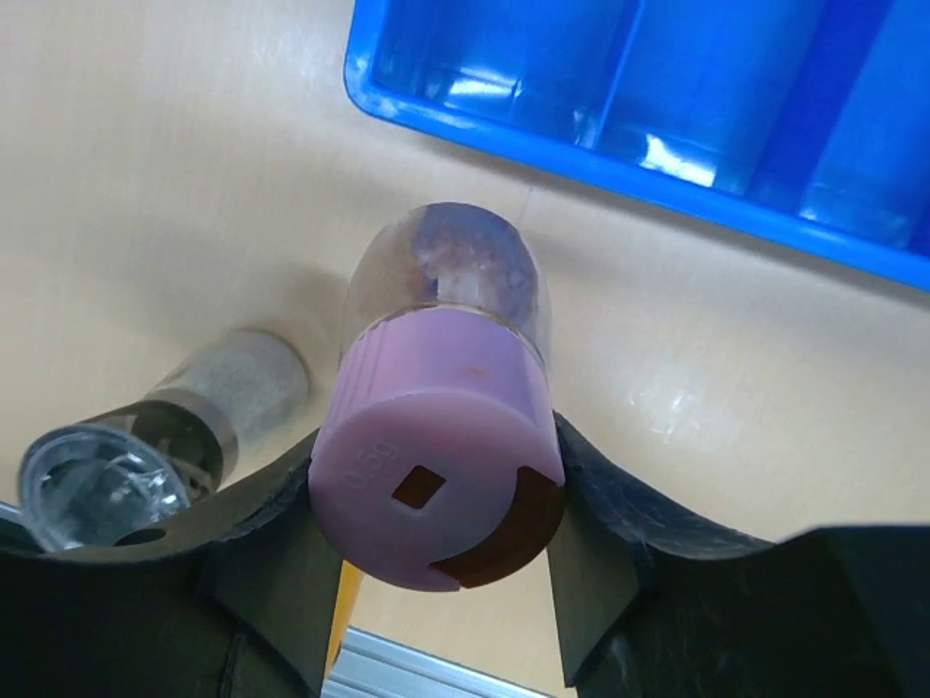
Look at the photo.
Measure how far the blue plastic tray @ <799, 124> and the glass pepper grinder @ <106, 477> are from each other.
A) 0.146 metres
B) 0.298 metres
B) 0.298 metres
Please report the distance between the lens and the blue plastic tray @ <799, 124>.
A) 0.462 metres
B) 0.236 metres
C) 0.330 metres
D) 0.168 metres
B) 0.236 metres
